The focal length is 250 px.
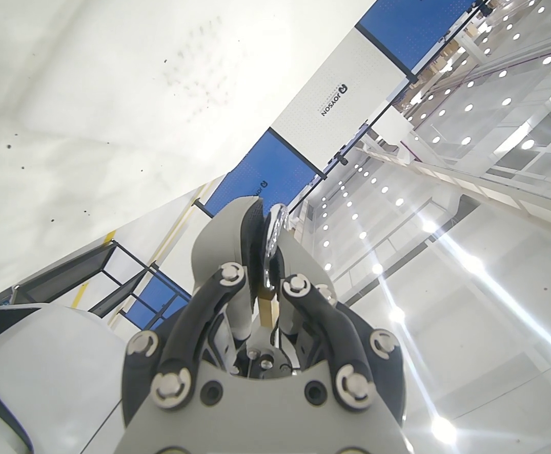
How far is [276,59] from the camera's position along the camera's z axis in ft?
1.031

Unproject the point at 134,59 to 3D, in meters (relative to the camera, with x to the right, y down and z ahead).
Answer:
(-0.084, -0.100, 0.137)

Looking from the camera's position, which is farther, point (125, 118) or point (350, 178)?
point (350, 178)

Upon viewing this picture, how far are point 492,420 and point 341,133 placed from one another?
7176 mm

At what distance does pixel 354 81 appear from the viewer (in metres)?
2.764

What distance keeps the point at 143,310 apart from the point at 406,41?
6337 millimetres

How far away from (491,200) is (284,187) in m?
7.382

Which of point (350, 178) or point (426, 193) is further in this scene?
point (350, 178)

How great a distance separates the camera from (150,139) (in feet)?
0.735

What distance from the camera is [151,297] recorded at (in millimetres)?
4903

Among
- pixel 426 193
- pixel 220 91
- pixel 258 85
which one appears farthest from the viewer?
pixel 426 193

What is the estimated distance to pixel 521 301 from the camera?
579.4 cm

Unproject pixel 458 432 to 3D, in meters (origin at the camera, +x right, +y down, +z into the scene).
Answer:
(4.386, 4.934, 5.519)

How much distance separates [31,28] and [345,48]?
332.8cm

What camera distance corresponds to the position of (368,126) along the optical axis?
2938 mm

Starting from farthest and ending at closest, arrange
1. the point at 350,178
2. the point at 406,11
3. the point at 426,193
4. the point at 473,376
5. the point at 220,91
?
the point at 350,178
the point at 426,193
the point at 473,376
the point at 406,11
the point at 220,91

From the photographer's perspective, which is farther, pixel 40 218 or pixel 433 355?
pixel 433 355

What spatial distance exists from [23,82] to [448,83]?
12.154 meters

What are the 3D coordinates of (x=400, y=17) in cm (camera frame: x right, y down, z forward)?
(131.9, -221.9, 245.2)

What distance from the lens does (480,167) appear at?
7.331 metres

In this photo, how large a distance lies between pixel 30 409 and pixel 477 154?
1002.5 cm

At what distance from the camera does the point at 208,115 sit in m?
0.283

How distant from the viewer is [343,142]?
303.1 centimetres
